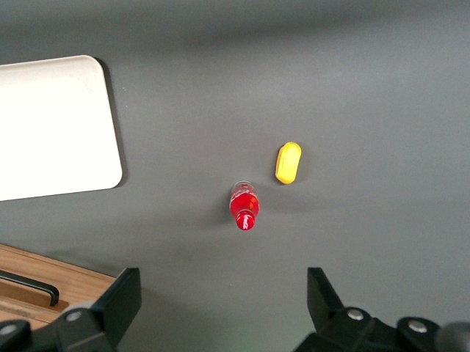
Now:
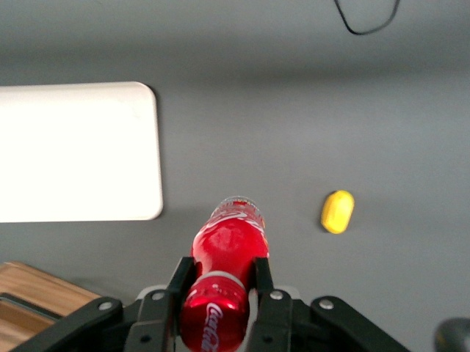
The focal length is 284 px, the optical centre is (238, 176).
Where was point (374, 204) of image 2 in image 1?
[323, 154]
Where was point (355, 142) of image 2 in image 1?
[300, 95]
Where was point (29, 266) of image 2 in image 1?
[4, 244]
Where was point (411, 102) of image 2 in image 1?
[349, 51]
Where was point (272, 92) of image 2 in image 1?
[216, 53]
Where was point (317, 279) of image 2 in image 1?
[278, 229]
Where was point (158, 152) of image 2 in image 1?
[114, 122]
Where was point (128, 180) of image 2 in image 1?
[88, 152]
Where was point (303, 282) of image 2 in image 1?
[265, 234]
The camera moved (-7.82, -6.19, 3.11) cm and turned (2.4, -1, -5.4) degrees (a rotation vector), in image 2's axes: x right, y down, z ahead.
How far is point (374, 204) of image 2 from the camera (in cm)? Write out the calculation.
Match in image 1: (323, 154)
Lens distortion: small
With the camera's turn undone = (323, 154) rotated by (-2.4, 1, 5.4) degrees = (329, 174)
Shift in x = 329 − 374 = -45 px
Pixels from centre = 329 − 238 = 91 px
Depth = (focal length × move right − pixels from centre × move ahead) / shift = (284 × (-7.82) − 91 × 3.11) / (-45) = (-2220.88 − 283.01) / (-45) = -2503.89 / (-45) = 55.6 cm
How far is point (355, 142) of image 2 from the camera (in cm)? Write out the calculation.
Match in image 1: (300, 95)
Lens distortion: small
With the camera's turn undone = (300, 95) rotated by (-2.4, 1, 5.4) degrees = (311, 114)
Shift in x = 311 − 355 = -44 px
Pixels from centre = 311 − 238 = 73 px
Depth = (focal length × move right − pixels from centre × move ahead) / shift = (284 × (-7.82) − 73 × 3.11) / (-44) = (-2220.88 − 227.03) / (-44) = -2447.91 / (-44) = 55.6 cm
